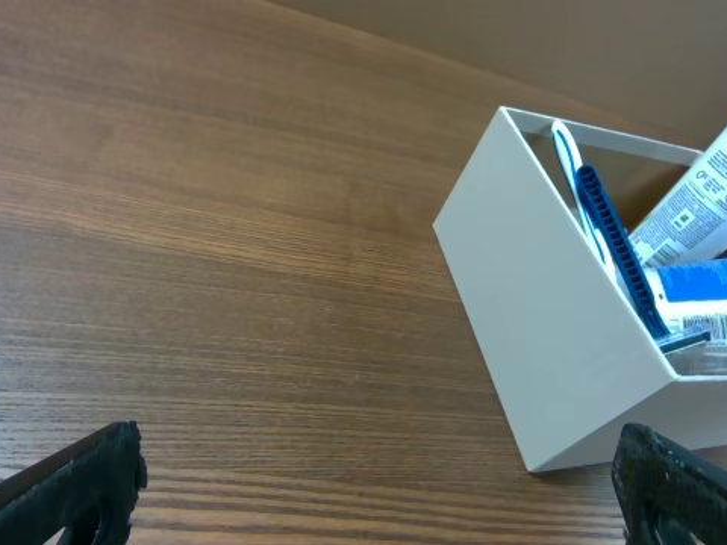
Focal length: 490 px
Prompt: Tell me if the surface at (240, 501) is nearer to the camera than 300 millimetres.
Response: Yes

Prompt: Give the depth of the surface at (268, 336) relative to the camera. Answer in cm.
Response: It's about 26.2 centimetres away.

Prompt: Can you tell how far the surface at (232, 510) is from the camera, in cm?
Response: Depth: 20.3 centimetres.

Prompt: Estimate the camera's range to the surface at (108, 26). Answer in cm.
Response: Around 40.7 centimetres.

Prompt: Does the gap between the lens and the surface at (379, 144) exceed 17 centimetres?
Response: Yes

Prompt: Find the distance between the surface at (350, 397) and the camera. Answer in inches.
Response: The depth is 9.9 inches.

